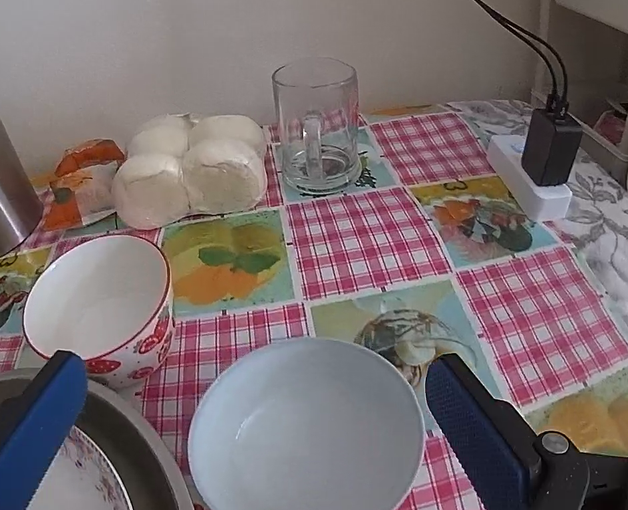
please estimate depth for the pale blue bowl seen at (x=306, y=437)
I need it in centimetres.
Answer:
20.6 cm
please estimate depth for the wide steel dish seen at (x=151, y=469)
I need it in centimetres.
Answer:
16.4 cm
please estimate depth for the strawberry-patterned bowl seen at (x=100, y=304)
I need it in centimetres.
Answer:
27.9 cm
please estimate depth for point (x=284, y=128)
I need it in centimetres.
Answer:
36.8 cm
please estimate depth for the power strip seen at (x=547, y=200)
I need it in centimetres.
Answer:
33.4 cm
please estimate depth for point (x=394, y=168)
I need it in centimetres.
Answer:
42.6 cm
